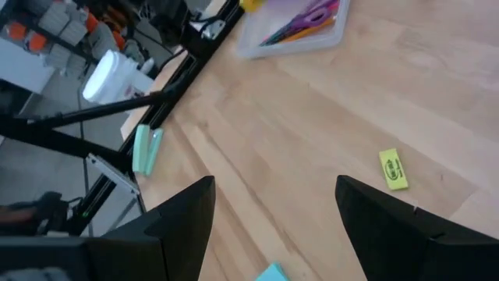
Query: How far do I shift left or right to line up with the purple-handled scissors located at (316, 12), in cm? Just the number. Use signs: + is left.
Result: -10.0
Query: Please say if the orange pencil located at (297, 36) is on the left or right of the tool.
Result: right
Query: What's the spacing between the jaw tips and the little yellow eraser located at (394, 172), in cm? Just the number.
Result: 23.9
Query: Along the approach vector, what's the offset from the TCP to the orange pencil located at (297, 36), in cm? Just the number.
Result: 40.0
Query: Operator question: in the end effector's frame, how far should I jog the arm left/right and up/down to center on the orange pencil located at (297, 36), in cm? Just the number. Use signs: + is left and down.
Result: (-7.4, -7.5)
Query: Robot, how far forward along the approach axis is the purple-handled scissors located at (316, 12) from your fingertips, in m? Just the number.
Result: 0.382
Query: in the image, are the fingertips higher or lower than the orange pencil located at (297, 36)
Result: lower
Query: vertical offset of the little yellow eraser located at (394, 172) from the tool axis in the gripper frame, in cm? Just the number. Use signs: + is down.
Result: 7.9
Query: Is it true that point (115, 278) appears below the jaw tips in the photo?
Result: yes
